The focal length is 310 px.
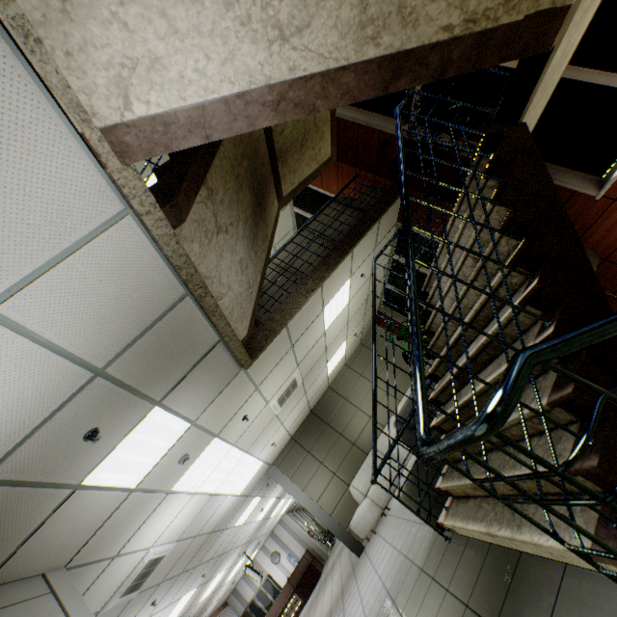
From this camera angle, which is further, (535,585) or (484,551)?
(484,551)

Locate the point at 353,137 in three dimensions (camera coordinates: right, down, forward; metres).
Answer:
(0.94, -3.60, 6.49)

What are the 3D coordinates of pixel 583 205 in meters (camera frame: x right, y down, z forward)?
(4.29, -1.60, 4.81)

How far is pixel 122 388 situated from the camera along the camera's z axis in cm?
289

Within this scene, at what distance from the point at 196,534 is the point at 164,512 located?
2.57 m

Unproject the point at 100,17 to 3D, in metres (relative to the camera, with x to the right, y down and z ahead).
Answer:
(-0.92, -1.28, 1.36)

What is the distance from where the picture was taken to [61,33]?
1.36 metres

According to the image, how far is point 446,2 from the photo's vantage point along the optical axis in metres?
1.77

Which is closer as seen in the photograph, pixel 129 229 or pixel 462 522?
pixel 129 229

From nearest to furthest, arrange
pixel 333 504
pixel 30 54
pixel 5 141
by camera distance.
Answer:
pixel 30 54 < pixel 5 141 < pixel 333 504

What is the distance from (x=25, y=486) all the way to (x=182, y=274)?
2.18m

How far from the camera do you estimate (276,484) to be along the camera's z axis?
11.7 meters

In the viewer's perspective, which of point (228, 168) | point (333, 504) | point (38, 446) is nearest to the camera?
point (38, 446)

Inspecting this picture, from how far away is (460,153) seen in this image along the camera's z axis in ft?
17.6

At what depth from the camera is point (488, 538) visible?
255cm

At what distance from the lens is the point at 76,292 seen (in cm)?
211

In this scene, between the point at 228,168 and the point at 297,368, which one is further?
the point at 297,368

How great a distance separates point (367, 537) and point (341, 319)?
5.86 m

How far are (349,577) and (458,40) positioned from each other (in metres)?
10.2

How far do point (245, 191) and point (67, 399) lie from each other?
3.15m

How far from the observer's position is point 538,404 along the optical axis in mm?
1630

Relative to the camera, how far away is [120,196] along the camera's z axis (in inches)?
80.2

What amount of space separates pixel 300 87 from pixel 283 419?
748 cm
